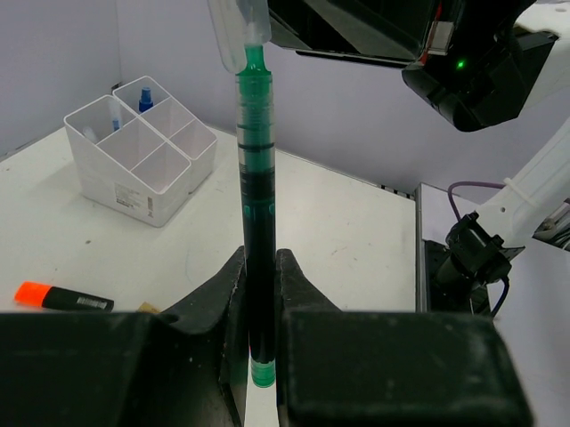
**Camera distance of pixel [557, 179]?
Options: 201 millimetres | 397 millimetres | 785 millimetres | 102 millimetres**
397 millimetres

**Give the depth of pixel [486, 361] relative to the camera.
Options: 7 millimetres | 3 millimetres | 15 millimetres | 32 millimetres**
32 millimetres

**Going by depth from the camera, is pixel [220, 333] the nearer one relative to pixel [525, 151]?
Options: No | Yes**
Yes

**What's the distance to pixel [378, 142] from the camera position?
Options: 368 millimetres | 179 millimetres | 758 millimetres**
758 millimetres

